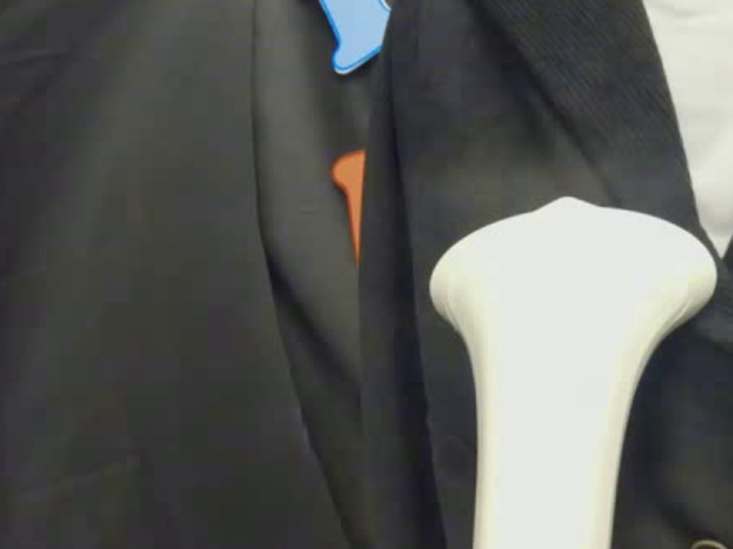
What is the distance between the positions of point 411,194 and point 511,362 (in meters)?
0.165

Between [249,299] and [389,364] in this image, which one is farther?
[249,299]

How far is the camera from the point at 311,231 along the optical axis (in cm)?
85.2

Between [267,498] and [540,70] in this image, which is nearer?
[540,70]

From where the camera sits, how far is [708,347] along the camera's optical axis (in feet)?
0.575

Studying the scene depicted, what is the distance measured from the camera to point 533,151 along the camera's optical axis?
222 millimetres

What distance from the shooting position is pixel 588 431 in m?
0.114

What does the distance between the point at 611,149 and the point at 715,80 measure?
0.063 m

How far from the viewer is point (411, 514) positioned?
0.315 meters

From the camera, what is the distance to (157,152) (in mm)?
772

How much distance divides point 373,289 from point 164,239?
0.578 metres

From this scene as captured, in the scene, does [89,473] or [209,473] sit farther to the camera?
[209,473]

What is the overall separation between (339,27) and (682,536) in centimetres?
89.7

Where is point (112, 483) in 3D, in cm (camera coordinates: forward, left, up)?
(74.4, 44.4, -34.0)

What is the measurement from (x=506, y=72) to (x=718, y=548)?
0.268 meters

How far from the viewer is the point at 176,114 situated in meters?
0.783

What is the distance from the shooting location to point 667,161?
6.97 inches

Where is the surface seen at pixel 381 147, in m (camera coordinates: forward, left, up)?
(0.310, -0.005, 0.085)

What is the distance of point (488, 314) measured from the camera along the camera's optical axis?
0.143 meters

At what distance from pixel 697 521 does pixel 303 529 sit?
929 millimetres

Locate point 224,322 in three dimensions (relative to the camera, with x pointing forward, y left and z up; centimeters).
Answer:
(85.9, 23.5, -7.9)

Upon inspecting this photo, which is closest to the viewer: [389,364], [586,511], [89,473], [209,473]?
[586,511]

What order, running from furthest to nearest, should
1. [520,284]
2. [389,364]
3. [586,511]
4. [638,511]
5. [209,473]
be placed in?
[209,473]
[389,364]
[638,511]
[520,284]
[586,511]
